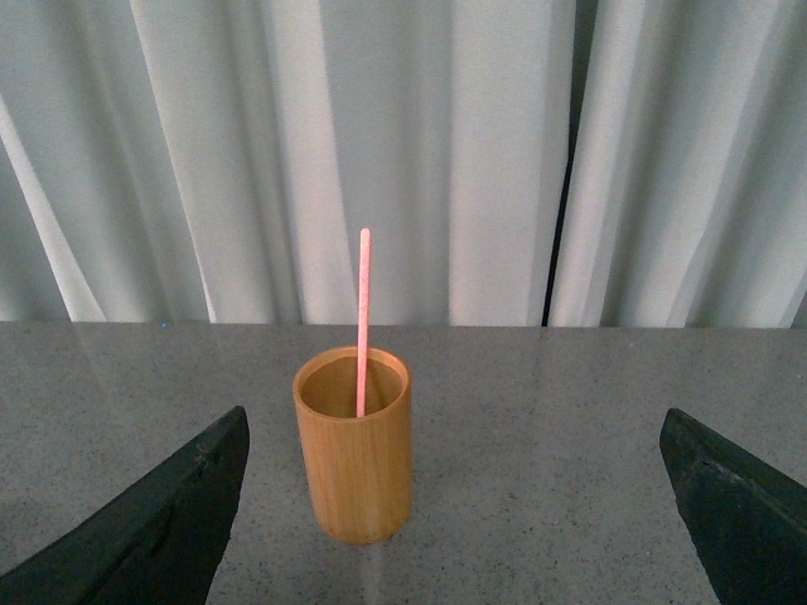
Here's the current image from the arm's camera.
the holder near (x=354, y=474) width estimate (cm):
7.5
